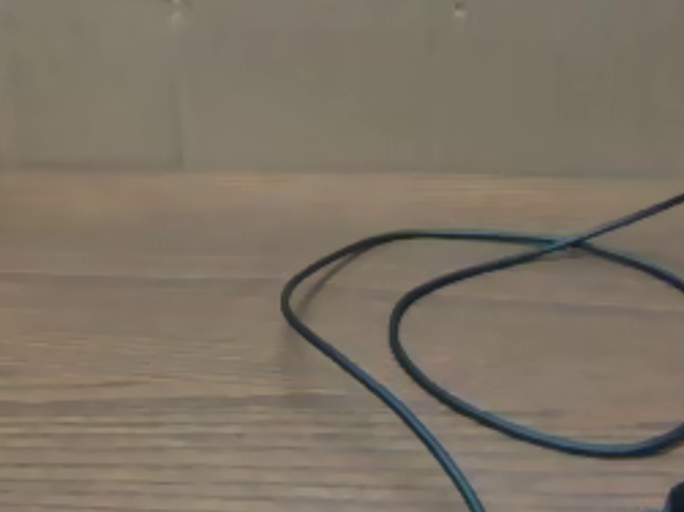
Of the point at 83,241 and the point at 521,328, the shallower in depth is the point at 521,328.
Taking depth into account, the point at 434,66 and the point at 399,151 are 2.5 in apart.
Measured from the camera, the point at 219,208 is 23.0 in away.
